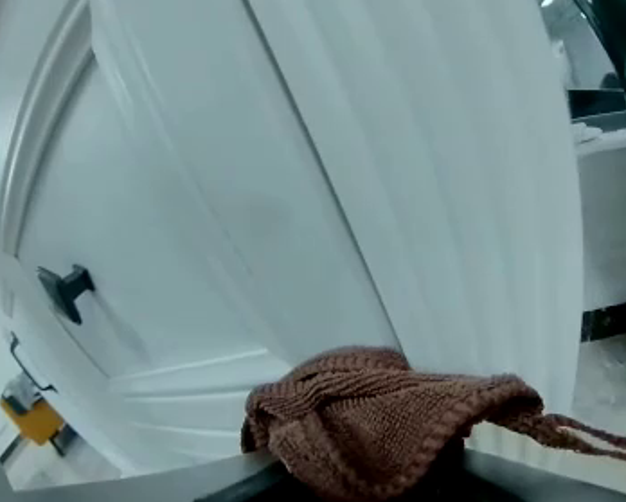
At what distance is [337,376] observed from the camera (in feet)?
0.263

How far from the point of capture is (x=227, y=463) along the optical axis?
0.231 feet

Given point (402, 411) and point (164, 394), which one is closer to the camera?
point (402, 411)

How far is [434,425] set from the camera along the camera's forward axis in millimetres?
58

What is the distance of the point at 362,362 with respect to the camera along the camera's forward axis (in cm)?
8.6

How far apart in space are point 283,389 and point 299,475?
30 mm

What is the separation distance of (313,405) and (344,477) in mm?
26

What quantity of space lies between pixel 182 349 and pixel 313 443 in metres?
0.088

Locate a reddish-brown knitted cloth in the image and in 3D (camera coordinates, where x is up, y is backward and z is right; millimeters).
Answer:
(378, 416), at (-49, -69, 19)

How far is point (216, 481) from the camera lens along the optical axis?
59 mm

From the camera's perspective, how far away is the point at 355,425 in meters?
0.070

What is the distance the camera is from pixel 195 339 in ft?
0.390

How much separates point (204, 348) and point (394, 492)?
0.100 metres

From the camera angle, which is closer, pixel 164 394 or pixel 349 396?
pixel 349 396

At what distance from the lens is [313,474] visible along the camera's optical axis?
0.060 metres

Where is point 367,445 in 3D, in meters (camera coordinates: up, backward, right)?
(-0.056, -0.064, 0.015)

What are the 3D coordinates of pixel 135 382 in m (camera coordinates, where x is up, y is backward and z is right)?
(-0.086, -0.163, -0.128)
